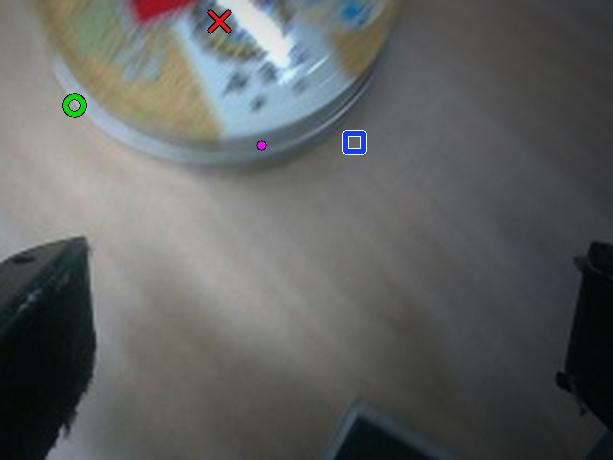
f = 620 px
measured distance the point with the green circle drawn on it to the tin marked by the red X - 4.2 cm
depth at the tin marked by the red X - 11.2 cm
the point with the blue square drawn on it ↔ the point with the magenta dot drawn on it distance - 3.1 cm
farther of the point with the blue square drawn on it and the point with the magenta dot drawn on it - the point with the blue square drawn on it
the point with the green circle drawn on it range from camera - 13.3 cm
